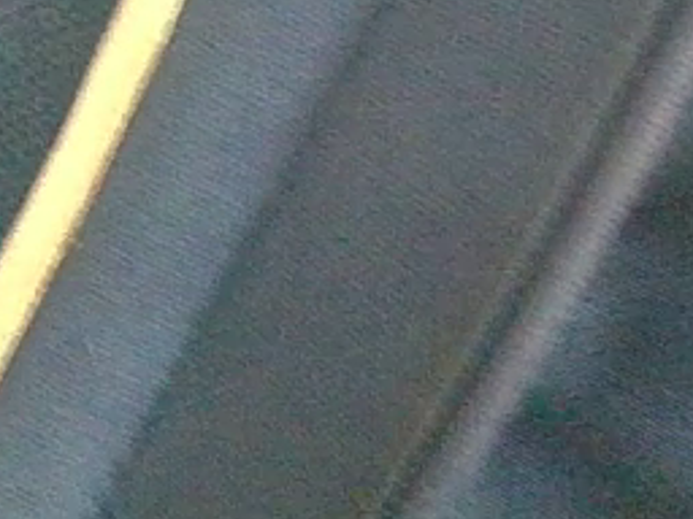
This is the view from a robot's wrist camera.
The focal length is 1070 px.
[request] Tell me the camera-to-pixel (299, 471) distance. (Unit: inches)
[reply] 4.4in from the camera.
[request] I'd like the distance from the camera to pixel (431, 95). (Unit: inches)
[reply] About 4.2in from the camera.
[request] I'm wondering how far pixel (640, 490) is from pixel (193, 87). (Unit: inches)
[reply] About 2.7in.
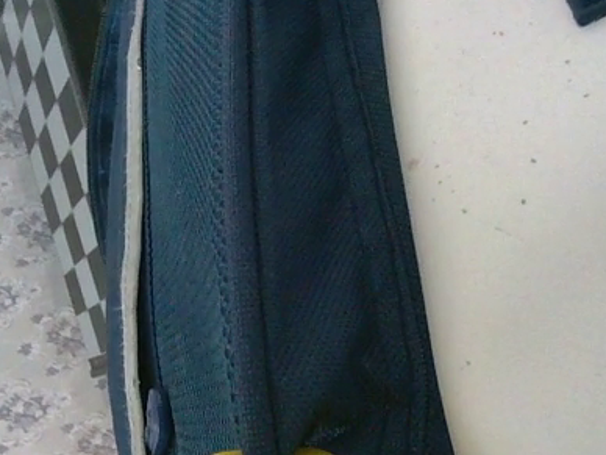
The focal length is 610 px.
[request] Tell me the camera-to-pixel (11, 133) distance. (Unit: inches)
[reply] 24.9in from the camera.
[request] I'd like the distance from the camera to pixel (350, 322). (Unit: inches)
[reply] About 3.6in from the camera.
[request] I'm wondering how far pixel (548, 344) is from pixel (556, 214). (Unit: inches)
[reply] About 0.6in.
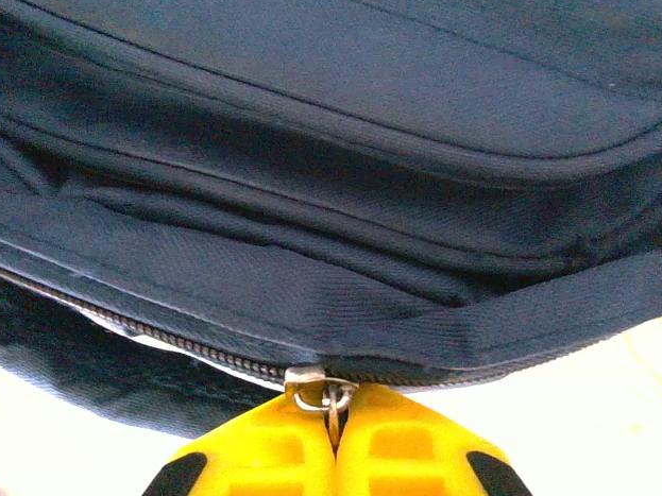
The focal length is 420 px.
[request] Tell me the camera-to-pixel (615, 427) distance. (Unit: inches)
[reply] 7.2in from the camera.
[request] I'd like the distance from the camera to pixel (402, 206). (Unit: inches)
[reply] About 4.6in from the camera.
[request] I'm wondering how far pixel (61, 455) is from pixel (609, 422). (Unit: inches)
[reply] About 11.4in.
